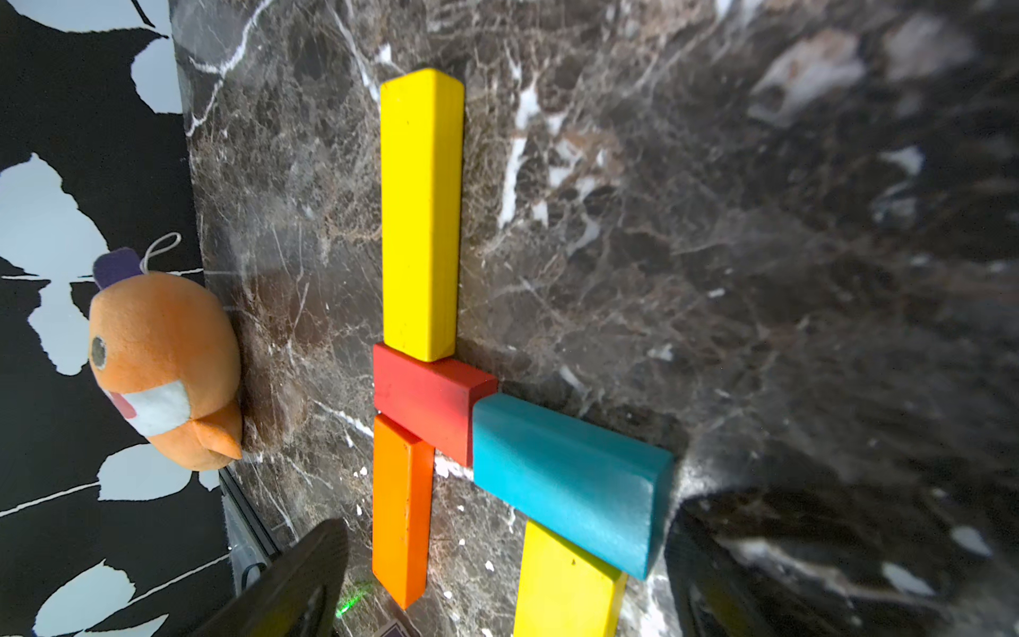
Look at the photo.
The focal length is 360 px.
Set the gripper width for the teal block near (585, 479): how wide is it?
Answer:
Approx. 1.2in.
